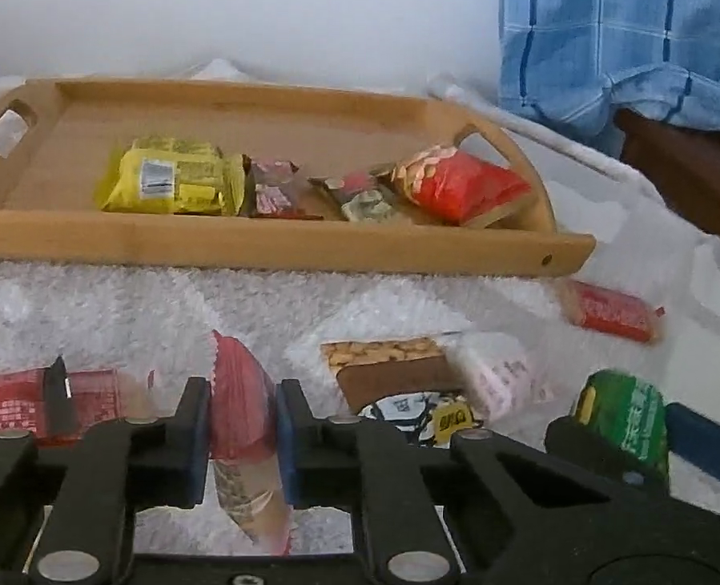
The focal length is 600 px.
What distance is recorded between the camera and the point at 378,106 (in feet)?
1.675

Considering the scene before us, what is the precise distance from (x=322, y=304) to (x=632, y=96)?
0.566m

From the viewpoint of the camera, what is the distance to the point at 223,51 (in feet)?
2.189

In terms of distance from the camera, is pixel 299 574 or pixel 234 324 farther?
pixel 234 324

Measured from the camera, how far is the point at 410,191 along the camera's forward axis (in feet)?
1.169

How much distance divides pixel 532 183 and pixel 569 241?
0.056 meters

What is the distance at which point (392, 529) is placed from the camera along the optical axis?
0.072 metres

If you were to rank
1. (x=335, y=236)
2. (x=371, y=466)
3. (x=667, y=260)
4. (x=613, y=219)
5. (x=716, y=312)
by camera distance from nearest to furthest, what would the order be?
(x=371, y=466) < (x=335, y=236) < (x=716, y=312) < (x=667, y=260) < (x=613, y=219)

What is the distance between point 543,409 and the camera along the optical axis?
25.9cm

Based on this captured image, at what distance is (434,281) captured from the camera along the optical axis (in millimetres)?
319

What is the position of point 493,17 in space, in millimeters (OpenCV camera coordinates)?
(191, -357, 725)

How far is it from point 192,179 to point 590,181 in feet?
1.211

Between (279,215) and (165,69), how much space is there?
18.26 inches

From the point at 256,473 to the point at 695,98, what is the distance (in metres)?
0.714

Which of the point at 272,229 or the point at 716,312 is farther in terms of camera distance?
the point at 716,312

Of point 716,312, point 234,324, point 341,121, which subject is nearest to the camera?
point 234,324

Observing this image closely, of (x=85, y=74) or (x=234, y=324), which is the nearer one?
(x=234, y=324)

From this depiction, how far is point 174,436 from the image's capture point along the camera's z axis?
101 mm

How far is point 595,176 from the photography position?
1.747 ft

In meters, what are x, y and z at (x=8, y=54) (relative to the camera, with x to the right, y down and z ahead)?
(-0.412, -0.284, 0.584)

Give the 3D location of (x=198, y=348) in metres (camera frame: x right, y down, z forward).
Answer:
(-0.068, 0.024, 0.248)

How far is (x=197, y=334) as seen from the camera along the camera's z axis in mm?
254

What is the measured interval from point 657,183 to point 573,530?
2.298 feet
